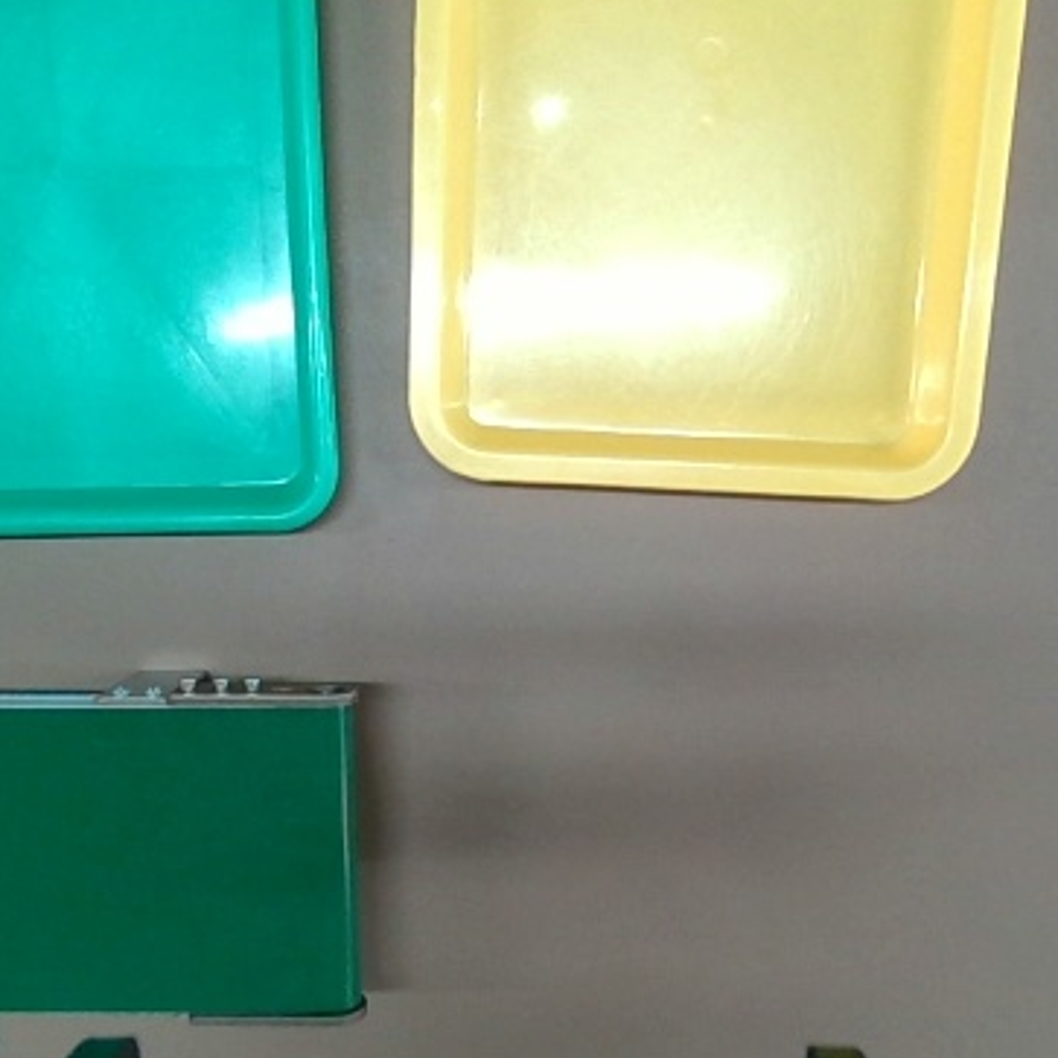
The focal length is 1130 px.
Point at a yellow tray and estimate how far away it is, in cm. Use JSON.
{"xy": [712, 222], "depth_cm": 52.9}
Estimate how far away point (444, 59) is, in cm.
49.7
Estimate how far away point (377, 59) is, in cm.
51.4
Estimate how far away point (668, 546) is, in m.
0.56
